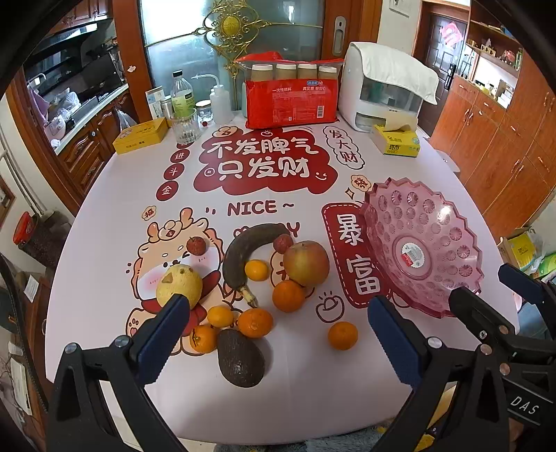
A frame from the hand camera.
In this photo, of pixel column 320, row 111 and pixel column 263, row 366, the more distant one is pixel column 320, row 111.
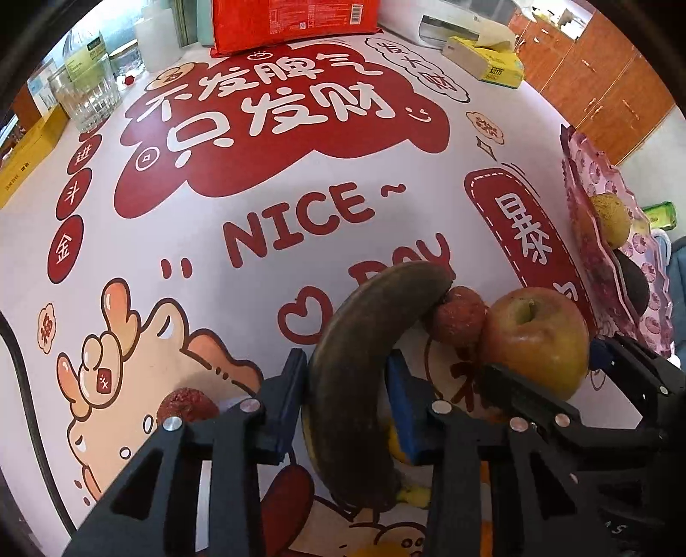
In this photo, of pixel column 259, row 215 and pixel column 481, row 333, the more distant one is pixel column 259, row 215.
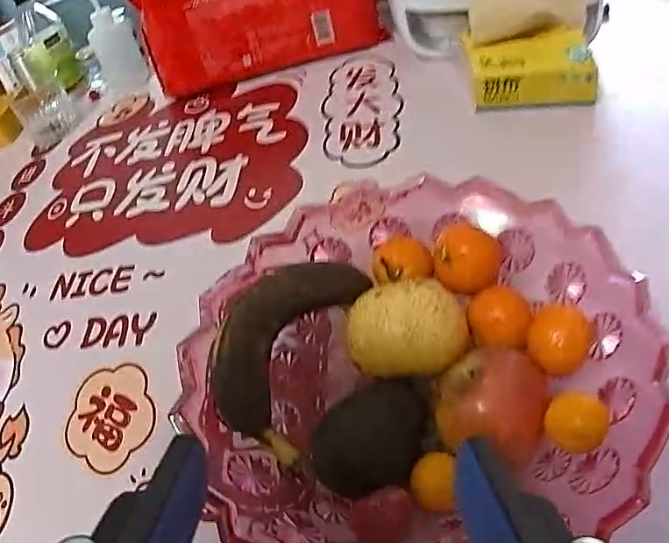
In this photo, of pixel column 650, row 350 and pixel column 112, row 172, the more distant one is pixel column 112, row 172.
